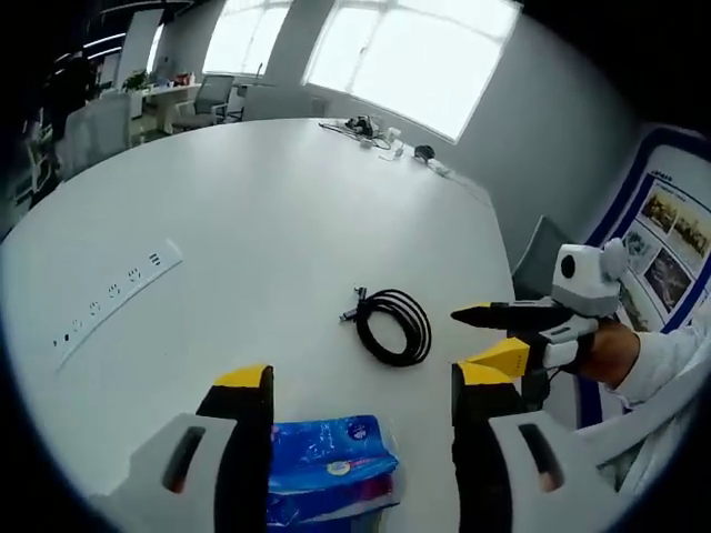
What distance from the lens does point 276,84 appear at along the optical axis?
2.036 meters

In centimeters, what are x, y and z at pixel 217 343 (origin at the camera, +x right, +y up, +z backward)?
(-16.0, -8.8, -21.0)

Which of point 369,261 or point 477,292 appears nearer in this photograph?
point 369,261

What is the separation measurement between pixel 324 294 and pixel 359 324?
6.8cm

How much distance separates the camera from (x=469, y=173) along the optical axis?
1.790 m

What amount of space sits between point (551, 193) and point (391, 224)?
194.9 cm

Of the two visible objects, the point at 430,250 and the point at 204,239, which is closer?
the point at 204,239

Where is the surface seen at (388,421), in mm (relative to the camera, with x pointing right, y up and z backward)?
(28, -175, -216)

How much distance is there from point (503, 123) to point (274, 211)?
199.6 cm

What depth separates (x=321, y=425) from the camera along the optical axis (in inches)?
6.68

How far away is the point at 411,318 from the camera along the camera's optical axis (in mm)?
328

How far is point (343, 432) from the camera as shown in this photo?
0.555ft

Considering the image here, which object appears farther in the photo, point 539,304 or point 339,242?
point 339,242

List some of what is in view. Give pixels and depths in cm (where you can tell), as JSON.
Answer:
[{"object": "coiled cable", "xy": [393, 325]}, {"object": "power strip", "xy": [117, 298]}, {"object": "blue tissue pack", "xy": [331, 458], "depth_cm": 14.6}]

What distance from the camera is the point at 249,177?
0.472m

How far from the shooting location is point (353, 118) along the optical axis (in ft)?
4.131

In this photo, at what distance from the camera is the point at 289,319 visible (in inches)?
10.65

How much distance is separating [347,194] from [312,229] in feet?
0.619
